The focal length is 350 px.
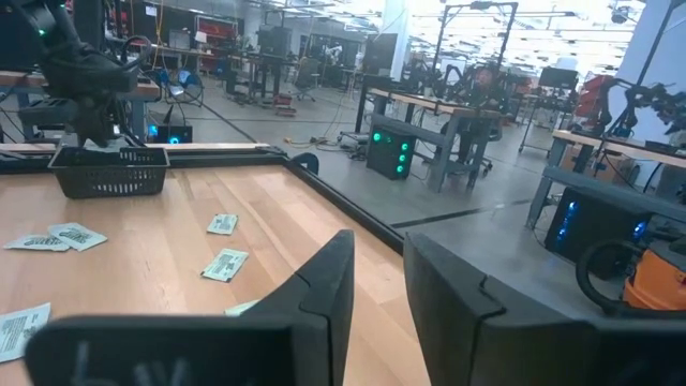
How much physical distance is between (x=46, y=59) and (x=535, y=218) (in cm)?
321.9

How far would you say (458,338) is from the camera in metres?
0.067

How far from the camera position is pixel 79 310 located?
0.321 meters

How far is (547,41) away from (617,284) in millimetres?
2867

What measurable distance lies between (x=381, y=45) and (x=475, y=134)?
1316 millimetres

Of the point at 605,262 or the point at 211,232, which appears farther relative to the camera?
the point at 605,262

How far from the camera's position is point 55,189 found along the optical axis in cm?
53.9

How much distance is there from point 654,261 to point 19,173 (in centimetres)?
261.7

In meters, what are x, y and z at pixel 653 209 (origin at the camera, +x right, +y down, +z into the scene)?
(2.025, 0.126, 2.218)

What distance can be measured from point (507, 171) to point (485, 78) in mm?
1602

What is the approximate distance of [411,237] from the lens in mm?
99

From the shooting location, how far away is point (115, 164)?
0.522 m

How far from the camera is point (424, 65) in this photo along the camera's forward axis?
11.169 ft

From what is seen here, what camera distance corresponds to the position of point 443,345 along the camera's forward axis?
0.075m

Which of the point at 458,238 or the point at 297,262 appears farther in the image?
the point at 458,238

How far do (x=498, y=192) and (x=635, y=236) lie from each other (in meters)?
1.428

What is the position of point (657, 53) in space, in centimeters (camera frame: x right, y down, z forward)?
(265.9, -114.8, 287.8)

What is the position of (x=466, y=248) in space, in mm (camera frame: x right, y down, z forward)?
(869, 398, 2380)

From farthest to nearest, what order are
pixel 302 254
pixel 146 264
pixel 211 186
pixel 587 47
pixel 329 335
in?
pixel 587 47 → pixel 211 186 → pixel 302 254 → pixel 146 264 → pixel 329 335

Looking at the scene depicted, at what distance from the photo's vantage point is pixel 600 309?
1.942 m

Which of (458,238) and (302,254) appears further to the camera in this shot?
(458,238)

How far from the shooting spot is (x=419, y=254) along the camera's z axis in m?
0.087

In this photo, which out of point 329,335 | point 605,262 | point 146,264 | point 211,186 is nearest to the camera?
point 329,335
